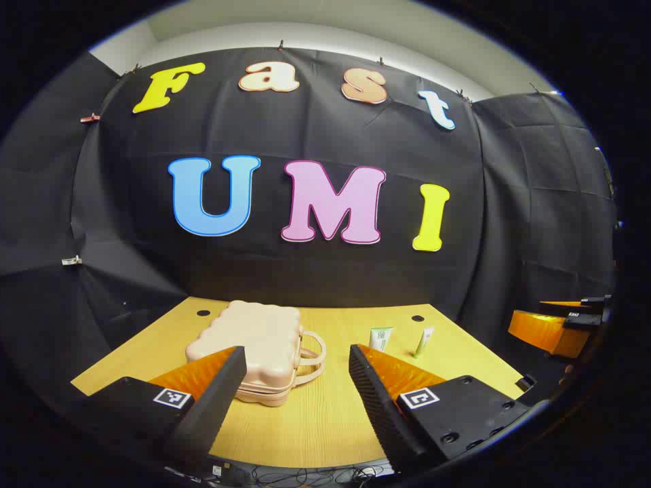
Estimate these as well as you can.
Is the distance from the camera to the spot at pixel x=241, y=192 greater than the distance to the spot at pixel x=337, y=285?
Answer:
no
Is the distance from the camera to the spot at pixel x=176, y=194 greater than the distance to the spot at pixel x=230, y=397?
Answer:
yes
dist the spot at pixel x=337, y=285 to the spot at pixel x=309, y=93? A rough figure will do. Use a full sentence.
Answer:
The Euclidean distance from the spot at pixel x=337, y=285 to the spot at pixel x=309, y=93 measures 803 mm.
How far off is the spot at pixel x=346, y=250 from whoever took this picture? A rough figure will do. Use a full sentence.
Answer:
The camera sees the spot at pixel x=346, y=250 at a depth of 759 mm.
